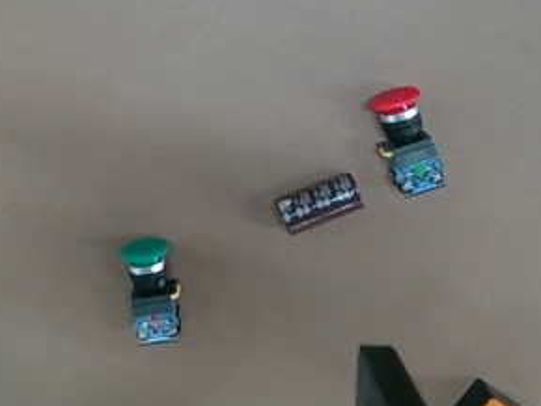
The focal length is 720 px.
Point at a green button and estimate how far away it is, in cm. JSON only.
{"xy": [144, 252], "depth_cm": 55.9}
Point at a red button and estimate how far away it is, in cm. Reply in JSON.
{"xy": [396, 99], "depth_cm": 53.8}
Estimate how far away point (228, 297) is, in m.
0.59
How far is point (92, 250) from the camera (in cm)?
58.5
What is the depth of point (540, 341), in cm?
58.4
